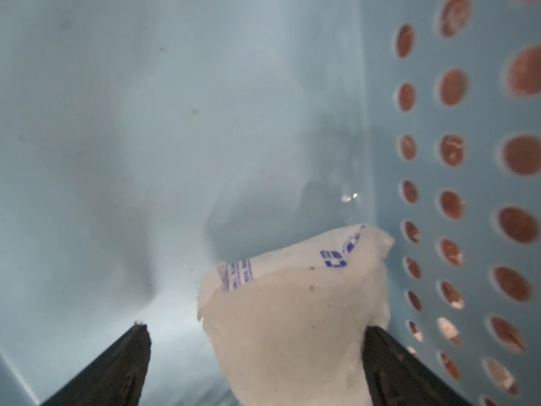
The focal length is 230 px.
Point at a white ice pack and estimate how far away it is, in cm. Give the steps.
Position in the image: (289, 305)
Endpoints: (197, 315), (389, 315)
Apparent size = 389 − 197 = 192 px
Physical size ≈ 7.6 cm
Distance from the camera = focal length × physical size / apparent size = 230 × 7.6 / 192 = 9.1 cm
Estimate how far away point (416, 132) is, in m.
0.070
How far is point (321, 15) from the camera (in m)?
0.084
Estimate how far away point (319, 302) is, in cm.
8.2
